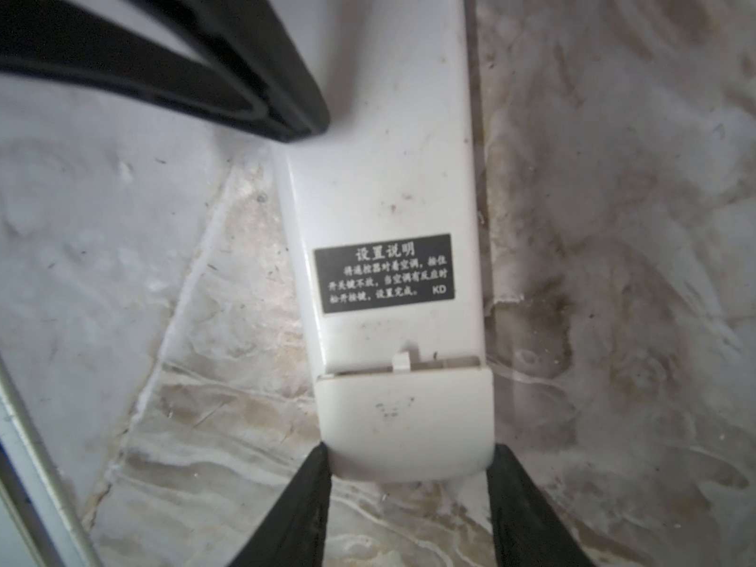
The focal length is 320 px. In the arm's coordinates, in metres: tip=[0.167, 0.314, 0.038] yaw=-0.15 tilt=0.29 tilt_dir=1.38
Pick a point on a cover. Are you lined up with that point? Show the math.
Cover: at (406, 412)
Where the gripper would land: (406, 463)
Gap right in the picture ≈ -0.001 m
Gap up in the picture ≈ 0.017 m
Picture right, in the arm's axes = (cos(yaw), sin(yaw)) = (cos(-0.15), sin(-0.15)) = (0.989, -0.149)
Picture up, in the arm's axes = (-sin(yaw), cos(yaw)) = (0.149, 0.989)
Move = gap right · picture right + gap up · picture up = -0.001 · (0.989, -0.149) + 0.017 · (0.149, 0.989) = (0.002, 0.017) m
New position = tip + move = (0.167, 0.314) + (0.002, 0.017) = (0.169, 0.331) m
Length of the move = √(0.002² + 0.017²) = 0.017 m
Lined up (within 0.02 m)? 0.017 < 0.02, so yes
